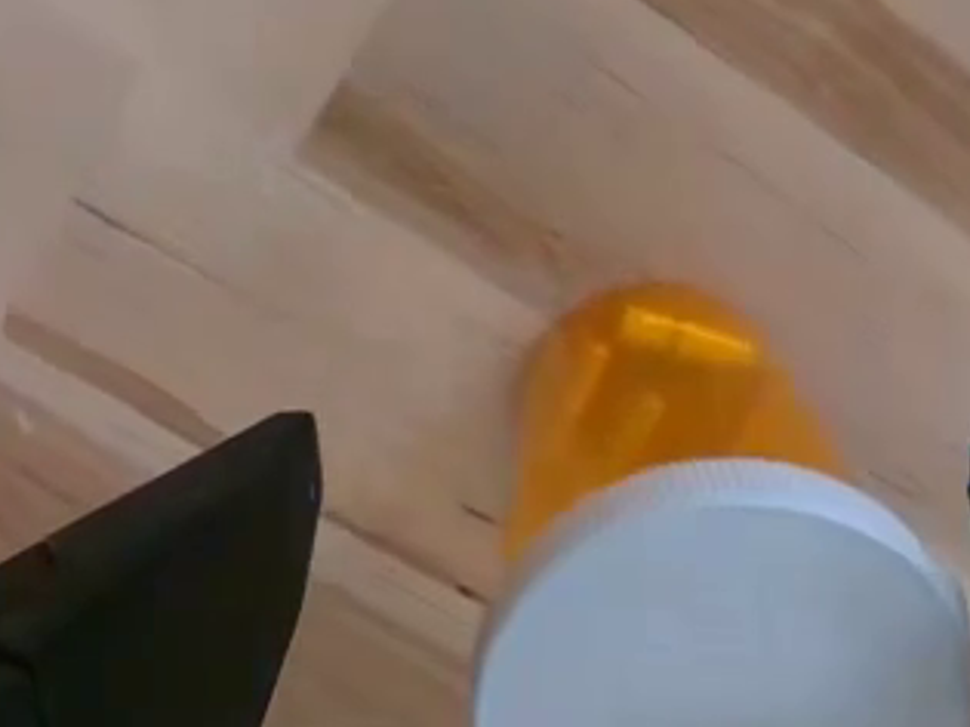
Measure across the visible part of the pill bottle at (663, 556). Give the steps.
Actual span ≈ 3.6 cm
Endpoints: (506, 556), (931, 556)
Span in pixels = 931 - 506 = 425 px
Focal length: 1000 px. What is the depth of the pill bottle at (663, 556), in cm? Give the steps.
Distance = focal length · actual span / span in pixels = 1000 · 3.6 / 425 = 8.5 cm
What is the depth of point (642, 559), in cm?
8.1
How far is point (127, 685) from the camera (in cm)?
6.8
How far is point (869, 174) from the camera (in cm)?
14.2
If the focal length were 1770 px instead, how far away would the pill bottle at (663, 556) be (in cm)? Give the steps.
Distance = focal length · actual span / span in pixels = 1770 · 3.6 / 425 = 15.0 cm
